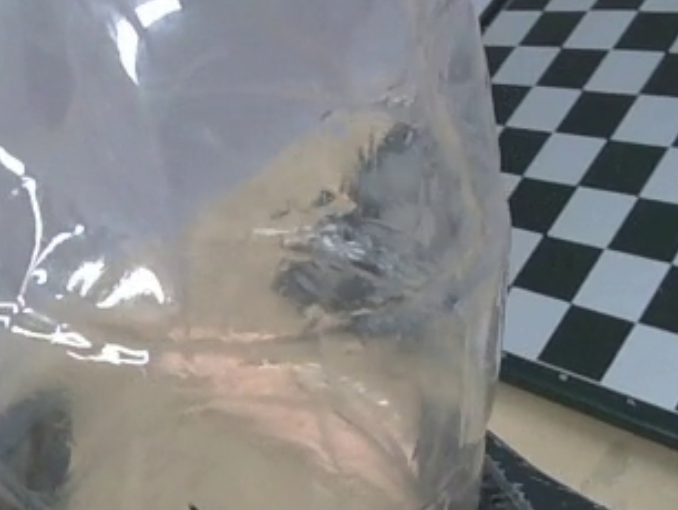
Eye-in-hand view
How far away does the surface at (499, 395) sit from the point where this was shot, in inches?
Around 17.4 in.
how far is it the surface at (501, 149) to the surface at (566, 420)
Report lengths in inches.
Around 7.2 in.
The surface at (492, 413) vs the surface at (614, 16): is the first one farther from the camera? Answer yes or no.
No.
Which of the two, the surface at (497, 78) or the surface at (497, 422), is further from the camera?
The surface at (497, 78).
